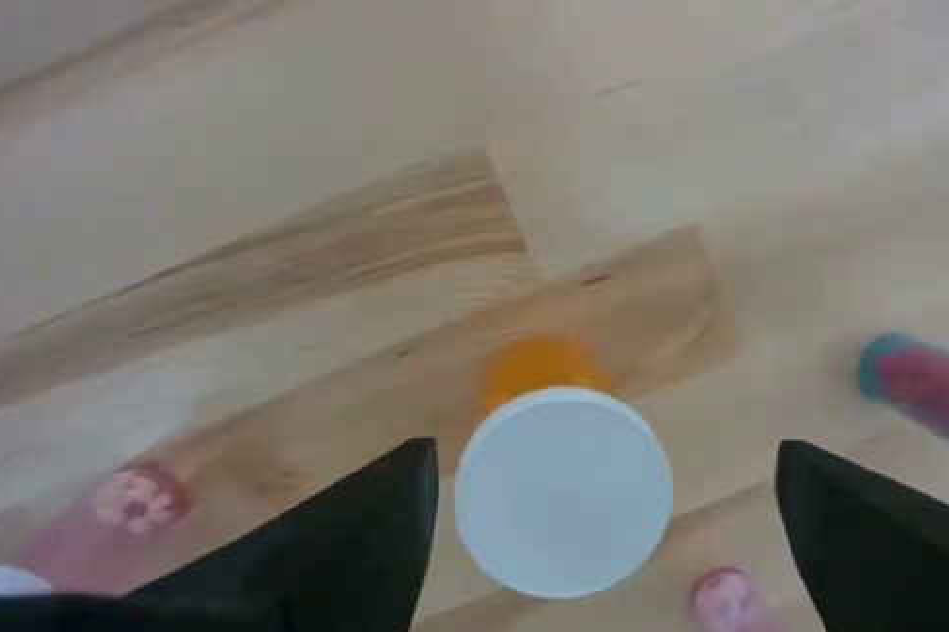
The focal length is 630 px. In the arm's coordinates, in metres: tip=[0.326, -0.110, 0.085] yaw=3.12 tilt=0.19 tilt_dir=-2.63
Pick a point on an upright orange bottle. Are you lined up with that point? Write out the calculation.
Upright orange bottle: pixel (562, 485)
Going straight down, the gripper lands at: (595, 437)
Error right in the image ~ -0.007 m
Error up in the image ~ -0.009 m
Image right, in the arm's axes = (cos(yaw), sin(yaw)) = (cos(3.12), sin(3.12)) = (-1.000, 0.022)
Image up, in the arm's axes = (-sin(yaw), cos(yaw)) = (-0.022, -1.000)
Move = error right * image right + error up * image up = -0.007 * (-1.000, 0.022) + (-0.009) * (-0.022, -1.000) = (0.007, 0.009) m
Goal = tip + move = (0.326, -0.110) + (0.007, 0.009) = (0.333, -0.101) m
Distance to move = sqrt(0.007**2 + 0.009**2) = 0.011 m
Lined up (within 0.02 m)? 0.011 < 0.02, so yes
